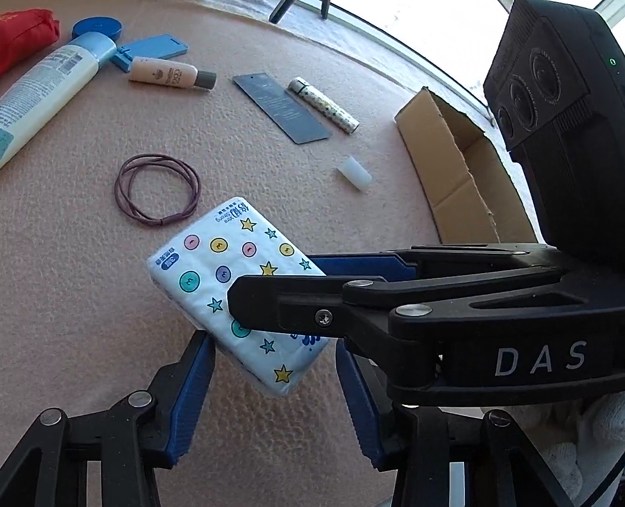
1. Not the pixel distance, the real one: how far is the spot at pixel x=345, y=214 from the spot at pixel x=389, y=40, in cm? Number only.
60.2
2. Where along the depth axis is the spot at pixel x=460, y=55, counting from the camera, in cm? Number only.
67.6
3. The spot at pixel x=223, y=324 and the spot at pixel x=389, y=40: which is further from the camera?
spot at pixel x=389, y=40
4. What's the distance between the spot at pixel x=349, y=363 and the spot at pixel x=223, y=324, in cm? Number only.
4.6
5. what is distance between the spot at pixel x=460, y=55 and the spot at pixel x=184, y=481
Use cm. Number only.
98.6
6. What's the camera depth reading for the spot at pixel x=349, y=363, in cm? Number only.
10.2
